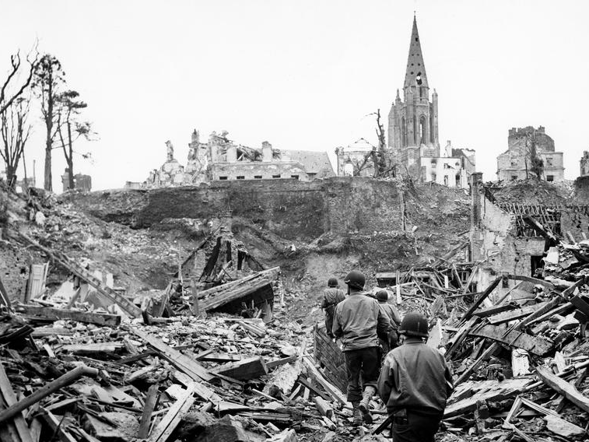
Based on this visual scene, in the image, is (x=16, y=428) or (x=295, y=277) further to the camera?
(x=295, y=277)

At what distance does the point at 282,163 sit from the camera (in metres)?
43.5

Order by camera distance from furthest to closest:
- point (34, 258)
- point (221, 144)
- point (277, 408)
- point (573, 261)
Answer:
point (221, 144) > point (34, 258) > point (573, 261) > point (277, 408)

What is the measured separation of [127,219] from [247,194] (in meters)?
7.01

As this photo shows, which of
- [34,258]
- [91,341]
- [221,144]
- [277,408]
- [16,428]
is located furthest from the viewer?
[221,144]

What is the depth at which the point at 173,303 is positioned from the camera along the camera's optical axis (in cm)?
1612

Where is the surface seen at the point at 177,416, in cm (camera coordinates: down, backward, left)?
(183, -599, 110)

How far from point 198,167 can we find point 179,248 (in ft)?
50.6

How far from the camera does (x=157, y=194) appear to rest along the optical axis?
36745 mm

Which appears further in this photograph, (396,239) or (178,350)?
(396,239)

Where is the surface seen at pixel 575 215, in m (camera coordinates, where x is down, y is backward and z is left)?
(-0.21, -22.60, -9.93)

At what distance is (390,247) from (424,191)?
7759mm

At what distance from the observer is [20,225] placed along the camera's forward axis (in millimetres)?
28243

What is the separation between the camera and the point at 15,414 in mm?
4667

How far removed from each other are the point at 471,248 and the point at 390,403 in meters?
21.4

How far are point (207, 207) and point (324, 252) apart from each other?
24.8ft

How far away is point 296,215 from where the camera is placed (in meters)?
37.7

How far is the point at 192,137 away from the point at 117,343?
4385cm

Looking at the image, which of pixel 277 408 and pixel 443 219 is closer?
pixel 277 408

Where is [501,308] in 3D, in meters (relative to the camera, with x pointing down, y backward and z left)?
(1.37, -9.98, -3.23)

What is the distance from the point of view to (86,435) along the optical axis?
5.13 m

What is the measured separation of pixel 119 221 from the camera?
118 ft

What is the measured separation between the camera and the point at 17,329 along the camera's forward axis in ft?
21.2
